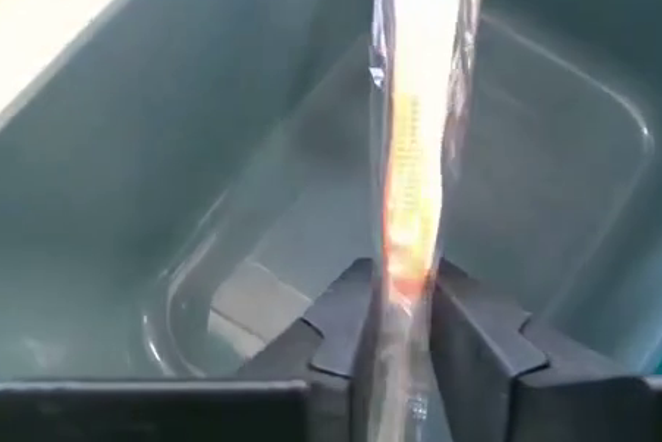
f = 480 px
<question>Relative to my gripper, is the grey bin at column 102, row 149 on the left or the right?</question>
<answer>left</answer>
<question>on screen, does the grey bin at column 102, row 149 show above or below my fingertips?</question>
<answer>above</answer>
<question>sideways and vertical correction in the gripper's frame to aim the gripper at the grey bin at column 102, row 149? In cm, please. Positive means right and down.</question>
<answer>-7.7, -2.3</answer>
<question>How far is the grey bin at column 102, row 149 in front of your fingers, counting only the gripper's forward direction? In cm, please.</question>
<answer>2.3</answer>
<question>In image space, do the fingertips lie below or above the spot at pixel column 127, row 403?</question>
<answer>above</answer>
